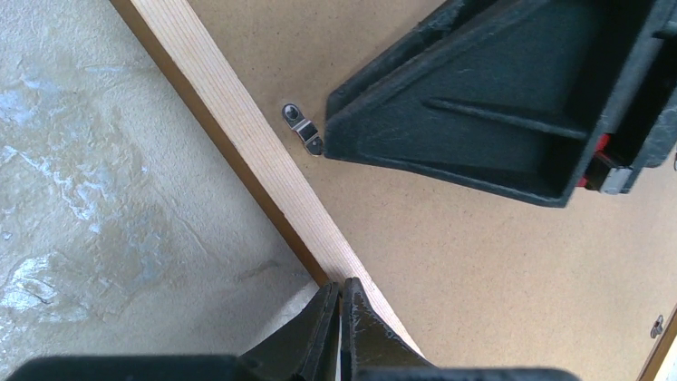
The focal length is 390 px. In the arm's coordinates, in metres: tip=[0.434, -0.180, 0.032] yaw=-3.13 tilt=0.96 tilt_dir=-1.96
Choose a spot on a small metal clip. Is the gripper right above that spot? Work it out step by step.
Small metal clip: pixel (302, 126)
Going straight down, the gripper lands at: (322, 281)
Error right in the picture ~ -0.014 m
Error up in the picture ~ 0.061 m
Picture right, in the arm's axes = (cos(yaw), sin(yaw)) = (cos(-3.13), sin(-3.13)) = (-1.000, -0.012)
Picture up, in the arm's axes = (-sin(yaw), cos(yaw)) = (0.012, -1.000)
Move = error right * picture right + error up * picture up = -0.014 * (-1.000, -0.012) + 0.061 * (0.012, -1.000) = (0.015, -0.061) m
New position = tip + move = (0.434, -0.180) + (0.015, -0.061) = (0.449, -0.241) m
Distance to move = sqrt(0.015**2 + (-0.061)**2) = 0.063 m
Lined up (within 0.02 m)? 0.063 >= 0.02, so no
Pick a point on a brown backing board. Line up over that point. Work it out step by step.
Brown backing board: pixel (491, 303)
Going straight down, the gripper lands at: (322, 281)
Error right in the picture ~ 0.099 m
Error up in the picture ~ -0.018 m
Picture right, in the arm's axes = (cos(yaw), sin(yaw)) = (cos(-3.13), sin(-3.13)) = (-1.000, -0.012)
Picture up, in the arm's axes = (-sin(yaw), cos(yaw)) = (0.012, -1.000)
Move = error right * picture right + error up * picture up = 0.099 * (-1.000, -0.012) + (-0.018) * (0.012, -1.000) = (-0.099, 0.017) m
New position = tip + move = (0.434, -0.180) + (-0.099, 0.017) = (0.335, -0.163) m
Distance to move = sqrt((-0.099)**2 + 0.017**2) = 0.100 m
Lined up already (within 0.02 m)? 0.100 >= 0.02, so no
